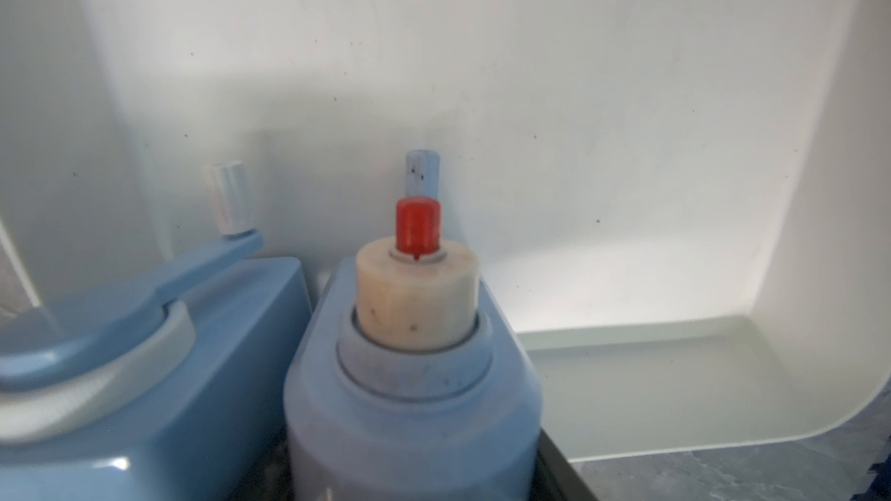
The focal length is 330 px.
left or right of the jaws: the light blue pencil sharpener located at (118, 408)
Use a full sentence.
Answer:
For alignment with the light blue pencil sharpener located at (118, 408), the direction of travel is left.
